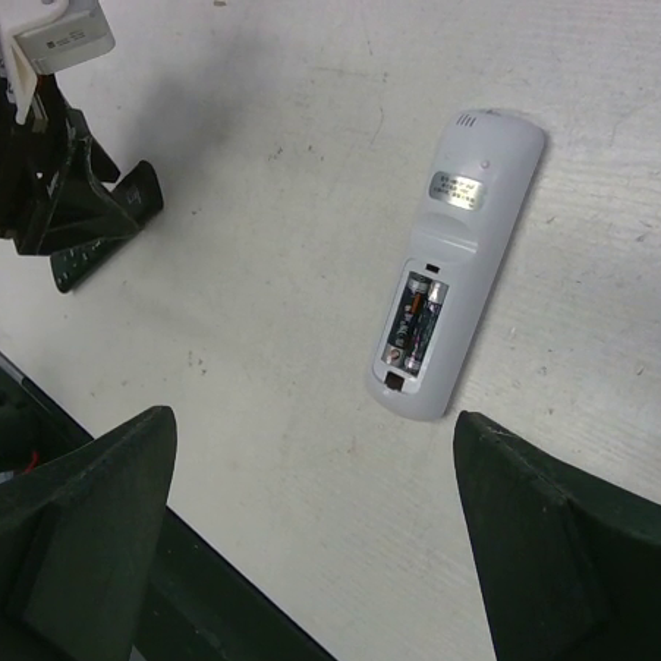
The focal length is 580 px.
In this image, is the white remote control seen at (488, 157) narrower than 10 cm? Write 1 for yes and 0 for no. 1
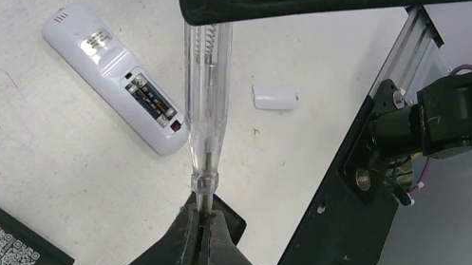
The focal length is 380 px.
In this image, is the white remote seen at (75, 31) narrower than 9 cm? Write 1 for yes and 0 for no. 1
